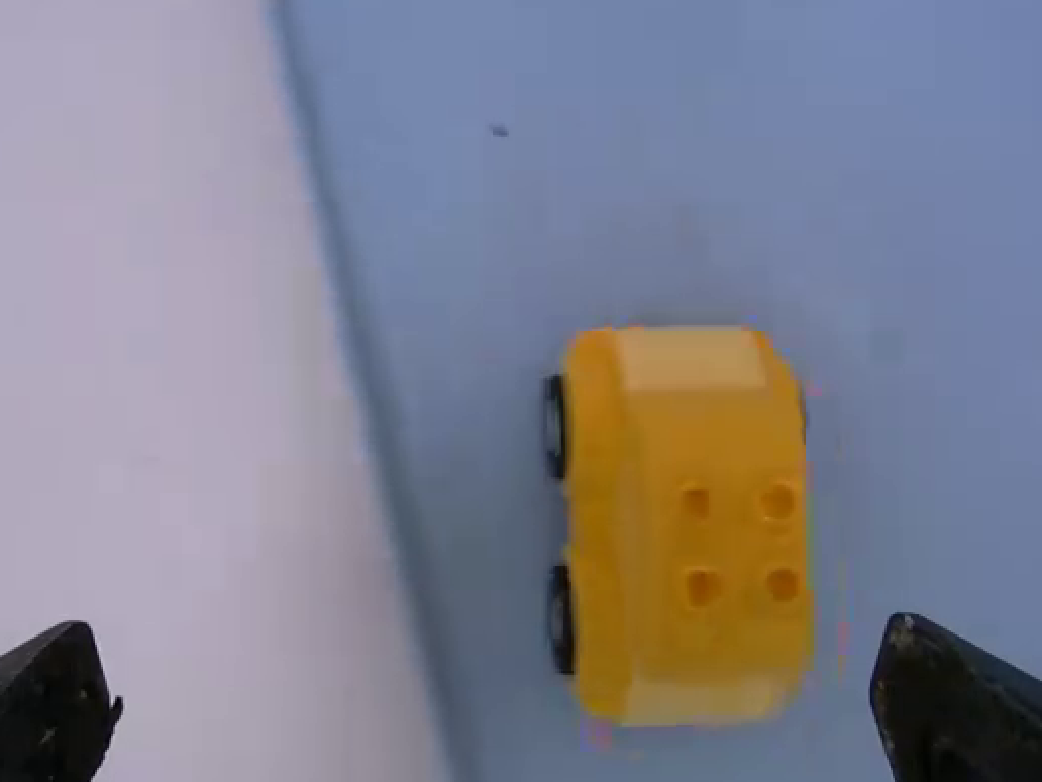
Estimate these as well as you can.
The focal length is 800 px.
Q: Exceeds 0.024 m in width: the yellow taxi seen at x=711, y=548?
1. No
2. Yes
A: 2
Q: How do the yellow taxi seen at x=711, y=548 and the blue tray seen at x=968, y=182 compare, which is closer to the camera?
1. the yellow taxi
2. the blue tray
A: 1
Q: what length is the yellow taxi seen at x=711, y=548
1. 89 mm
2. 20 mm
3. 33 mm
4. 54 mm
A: 1
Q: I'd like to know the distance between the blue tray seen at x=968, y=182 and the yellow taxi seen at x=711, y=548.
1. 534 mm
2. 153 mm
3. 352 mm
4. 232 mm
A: 2
